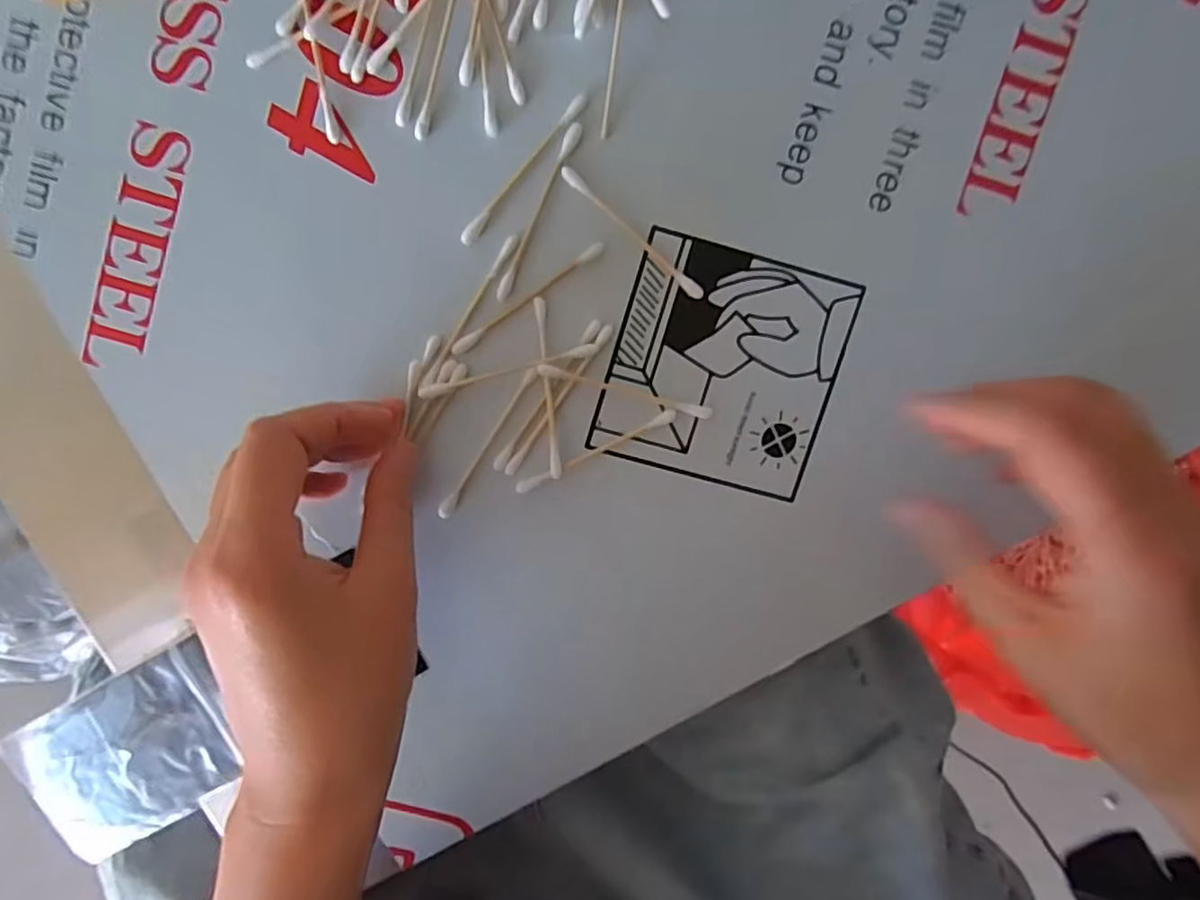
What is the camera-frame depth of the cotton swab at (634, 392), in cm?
26.3
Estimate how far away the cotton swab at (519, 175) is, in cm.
25.3
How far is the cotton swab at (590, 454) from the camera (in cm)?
26.6
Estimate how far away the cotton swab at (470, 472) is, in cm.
26.3
